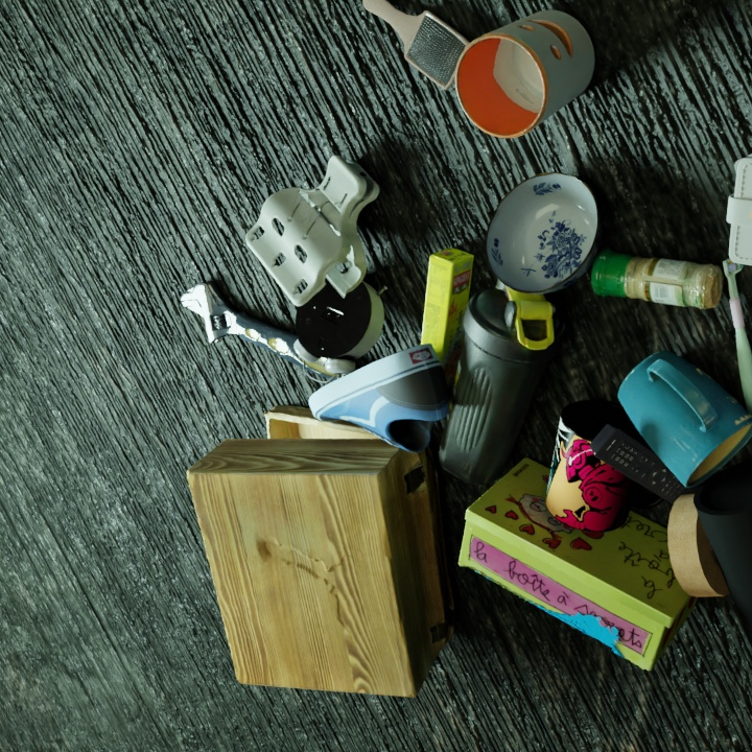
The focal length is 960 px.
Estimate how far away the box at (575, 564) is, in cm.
93.2
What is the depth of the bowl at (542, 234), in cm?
86.7
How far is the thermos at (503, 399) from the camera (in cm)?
93.9
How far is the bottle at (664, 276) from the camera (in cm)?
83.9
